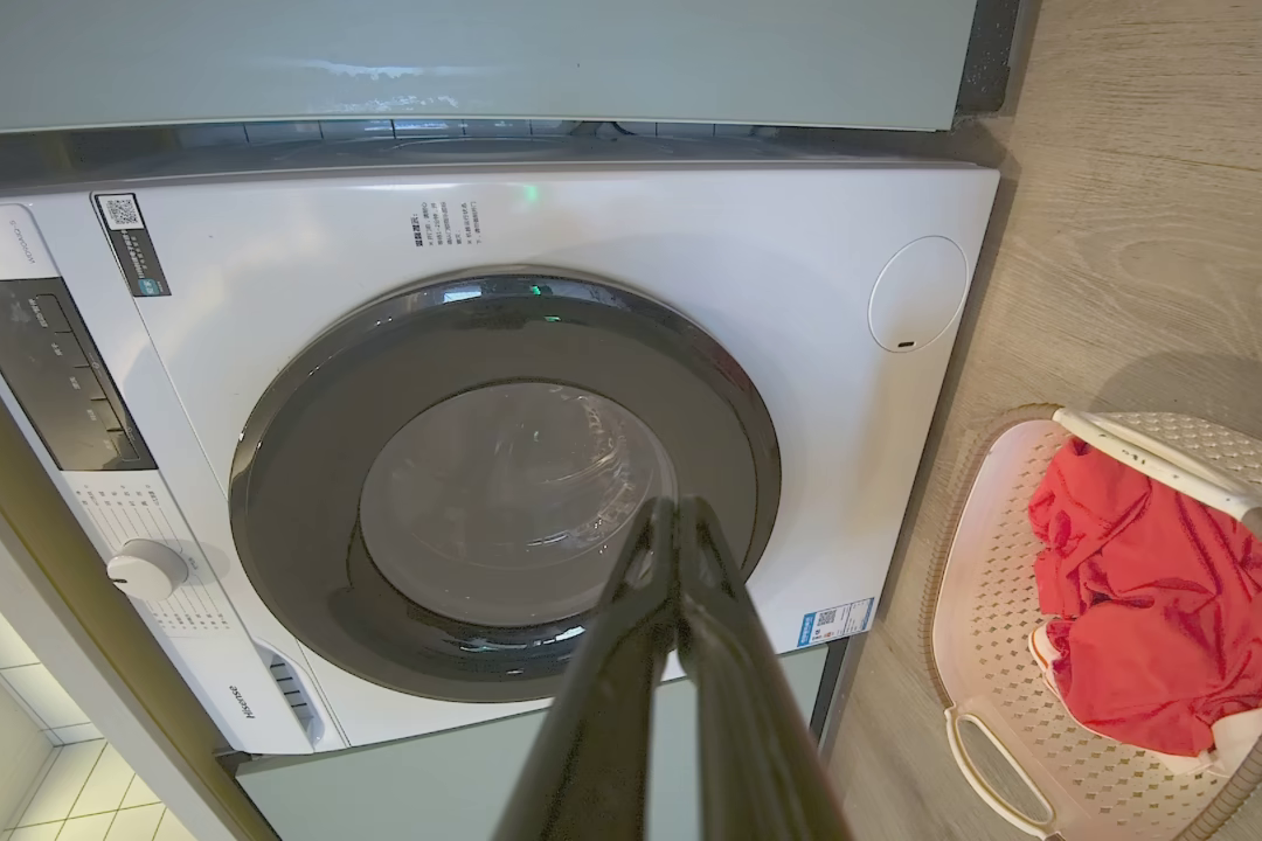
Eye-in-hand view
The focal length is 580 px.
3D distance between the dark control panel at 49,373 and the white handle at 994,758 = 78 cm
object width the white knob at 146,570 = 6 cm
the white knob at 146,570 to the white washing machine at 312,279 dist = 29 cm
